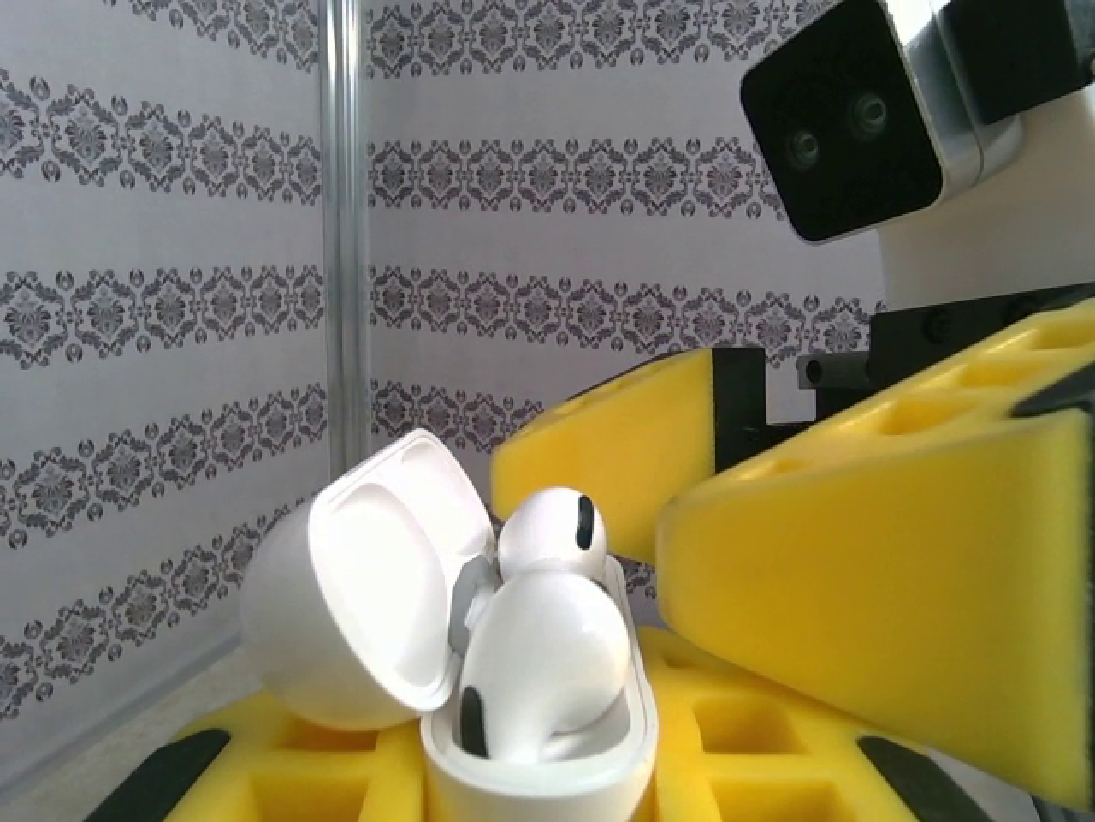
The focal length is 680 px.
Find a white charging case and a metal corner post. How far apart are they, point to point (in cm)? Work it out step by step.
White charging case: at (351, 641), depth ≈ 5.3 cm
Metal corner post: at (344, 35), depth ≈ 70.8 cm
Difference in the image plane ≈ 46.2 cm
Depth difference = 70.8 - 5.3 = 65.5 cm
Distance = √(difference in the image plane² + depth difference²) = √(46.2² + 65.5²) = 80.2 cm
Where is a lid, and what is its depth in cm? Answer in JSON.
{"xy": [397, 526], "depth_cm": 7.3}
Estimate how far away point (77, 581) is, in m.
0.550
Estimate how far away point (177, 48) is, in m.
0.565
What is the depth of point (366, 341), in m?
0.802
